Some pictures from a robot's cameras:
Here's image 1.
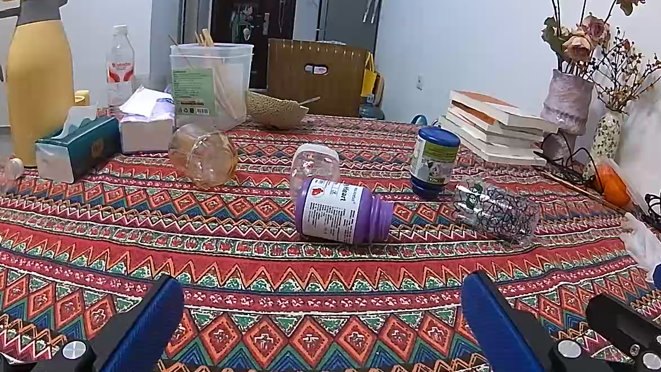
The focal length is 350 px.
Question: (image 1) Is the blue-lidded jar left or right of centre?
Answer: right

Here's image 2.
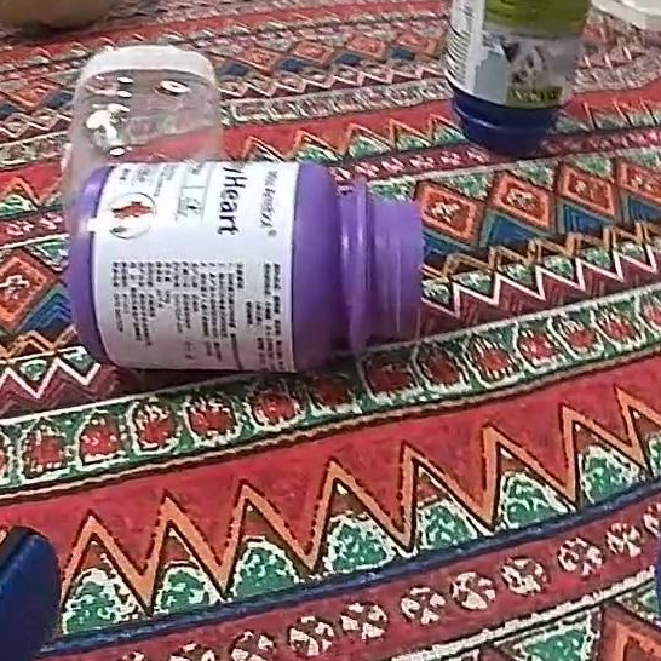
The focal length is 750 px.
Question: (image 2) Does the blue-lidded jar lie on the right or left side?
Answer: right

